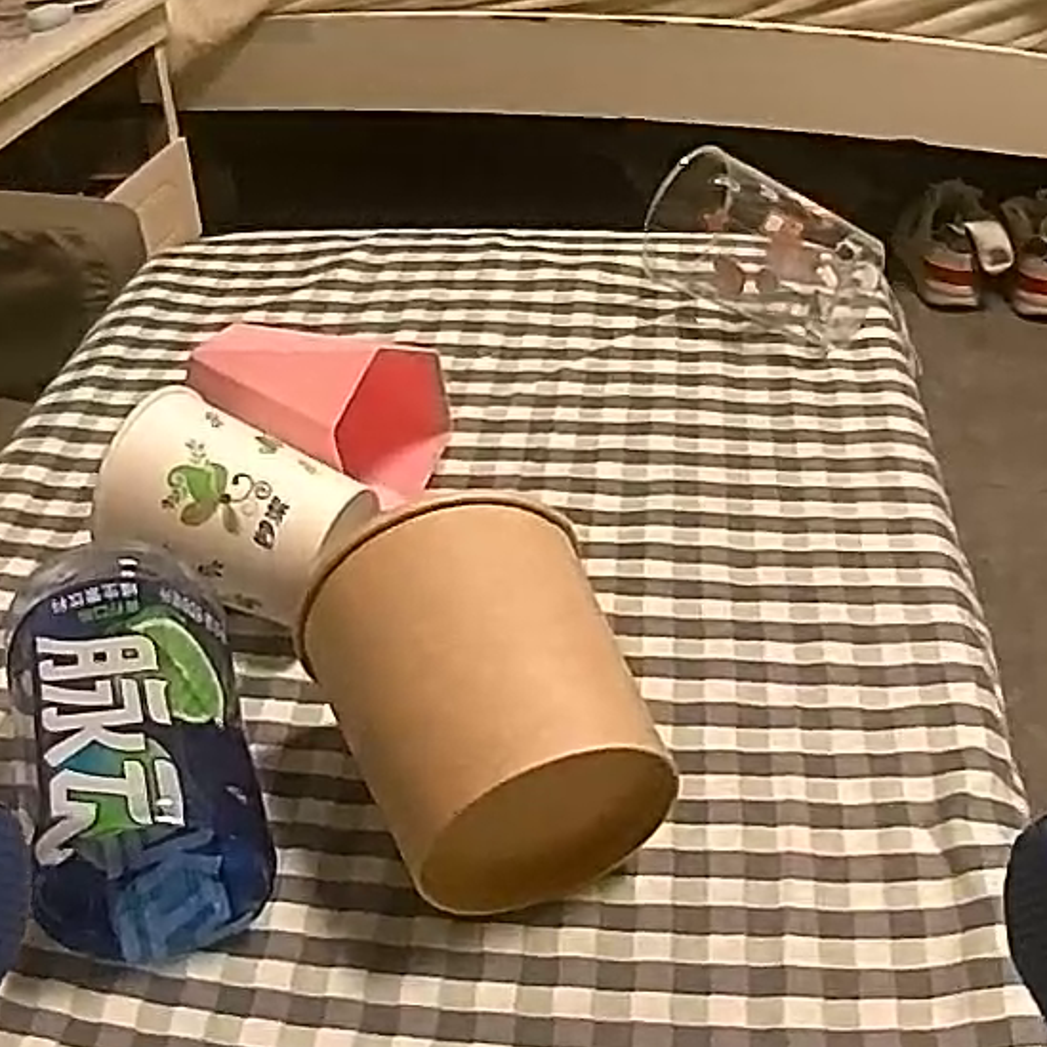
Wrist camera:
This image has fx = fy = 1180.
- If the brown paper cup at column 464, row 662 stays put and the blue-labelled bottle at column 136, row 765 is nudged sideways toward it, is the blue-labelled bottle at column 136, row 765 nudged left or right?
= right
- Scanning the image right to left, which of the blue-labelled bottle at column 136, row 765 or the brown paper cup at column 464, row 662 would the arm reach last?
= the blue-labelled bottle
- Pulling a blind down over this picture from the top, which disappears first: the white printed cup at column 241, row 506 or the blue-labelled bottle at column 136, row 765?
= the white printed cup
